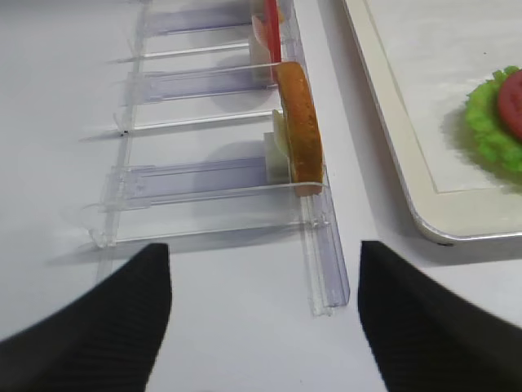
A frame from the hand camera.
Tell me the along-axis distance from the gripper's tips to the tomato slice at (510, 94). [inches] 9.1 inches
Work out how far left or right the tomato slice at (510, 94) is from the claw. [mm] 206 millimeters right
